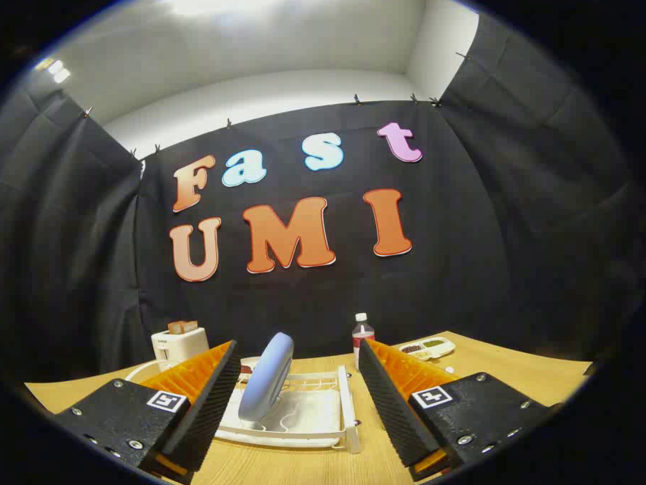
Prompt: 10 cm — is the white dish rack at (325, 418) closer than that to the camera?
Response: no

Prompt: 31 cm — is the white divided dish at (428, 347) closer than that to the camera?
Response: no

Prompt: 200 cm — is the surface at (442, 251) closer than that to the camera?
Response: yes

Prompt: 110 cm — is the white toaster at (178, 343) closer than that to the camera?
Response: yes

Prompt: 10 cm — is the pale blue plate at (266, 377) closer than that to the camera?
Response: no

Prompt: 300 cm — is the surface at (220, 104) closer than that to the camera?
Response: yes

